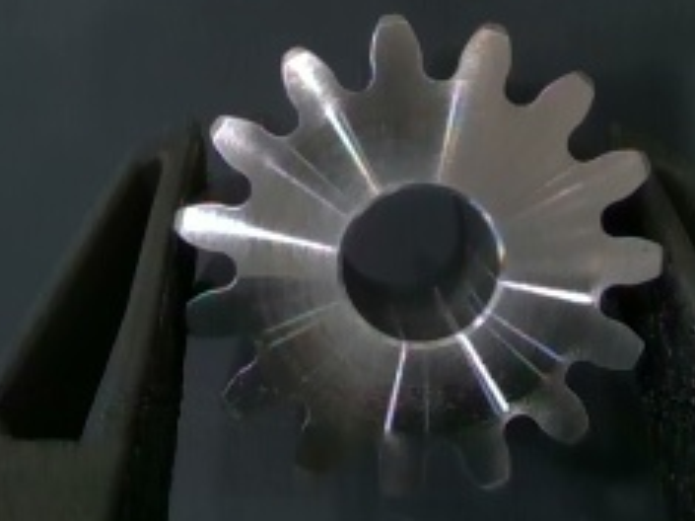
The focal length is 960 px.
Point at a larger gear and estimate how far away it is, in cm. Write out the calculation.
Pixel: (421, 362)
Opposite edges: (383, 19), (449, 443)
Apparent size = √((449 - 383)² + (443 - 19)²) = 429 px
True size ≈ 4.3 cm
Depth = focal length × true size / apparent size = 960 × 4.3 / 429 = 9.6 cm
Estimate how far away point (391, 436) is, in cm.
9.6
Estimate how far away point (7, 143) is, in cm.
19.5
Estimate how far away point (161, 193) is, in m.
0.100
